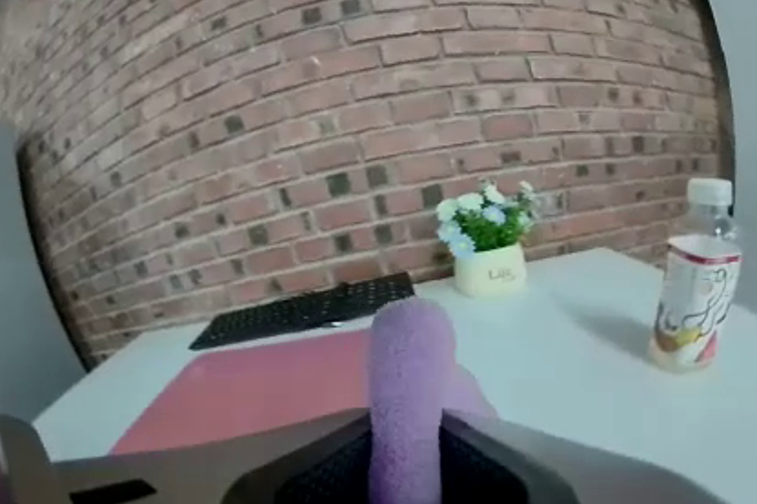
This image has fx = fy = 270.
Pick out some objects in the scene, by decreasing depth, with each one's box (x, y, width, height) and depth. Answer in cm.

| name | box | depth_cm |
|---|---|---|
| black keyboard | [189, 273, 226, 78] | 48.2 |
| white flower pot | [455, 244, 71, 53] | 43.5 |
| pink desk mat | [111, 329, 384, 126] | 30.8 |

